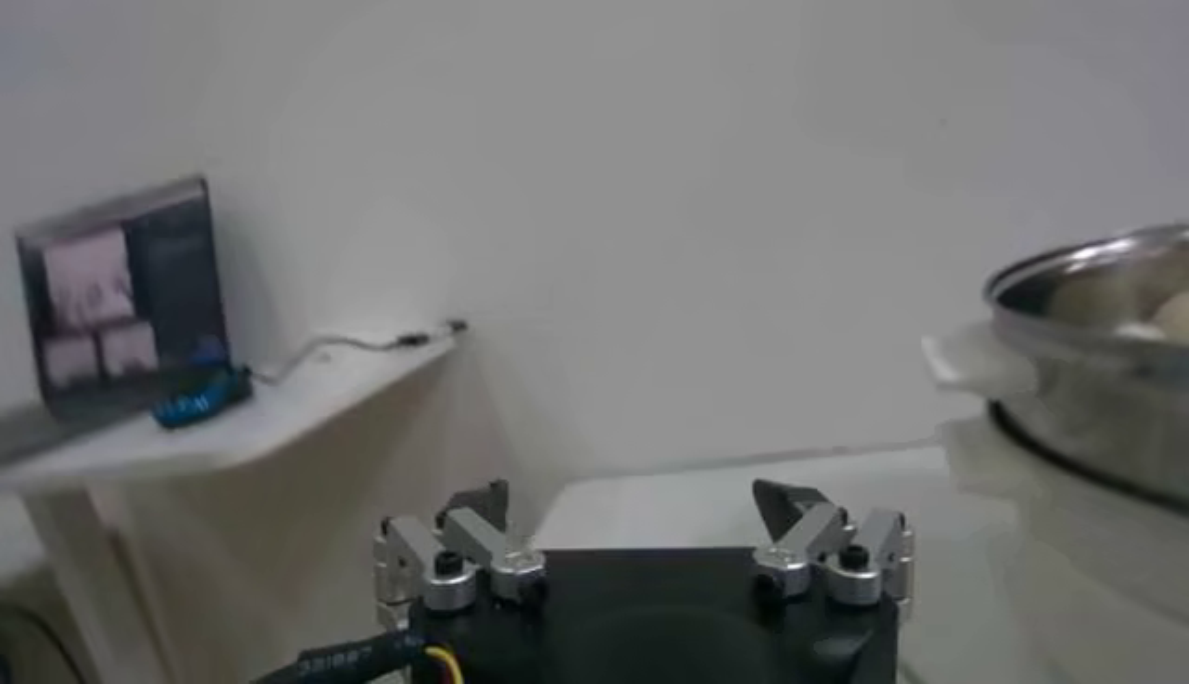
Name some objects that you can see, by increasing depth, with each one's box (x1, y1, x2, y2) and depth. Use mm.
1. metal pot: [923, 225, 1189, 513], 276 mm
2. white steamer pot: [923, 323, 1189, 684], 294 mm
3. laptop: [0, 177, 230, 461], 850 mm

